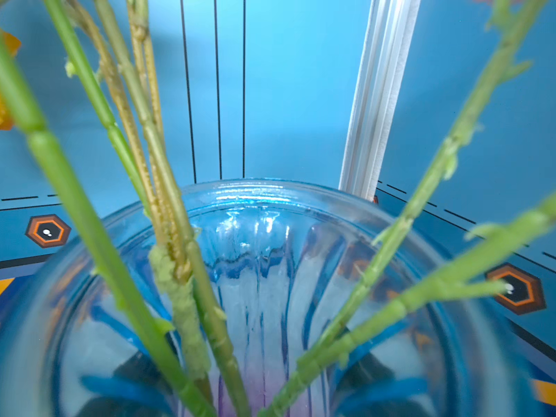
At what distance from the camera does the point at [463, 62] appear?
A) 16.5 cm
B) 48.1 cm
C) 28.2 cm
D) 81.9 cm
C) 28.2 cm
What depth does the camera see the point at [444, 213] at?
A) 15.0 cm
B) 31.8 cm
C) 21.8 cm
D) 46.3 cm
B) 31.8 cm
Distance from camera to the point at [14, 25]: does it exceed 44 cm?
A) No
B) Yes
A) No
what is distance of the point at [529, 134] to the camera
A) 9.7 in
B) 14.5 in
A) 9.7 in
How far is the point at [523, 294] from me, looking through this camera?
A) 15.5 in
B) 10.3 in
B) 10.3 in
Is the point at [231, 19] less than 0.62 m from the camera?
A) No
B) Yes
B) Yes
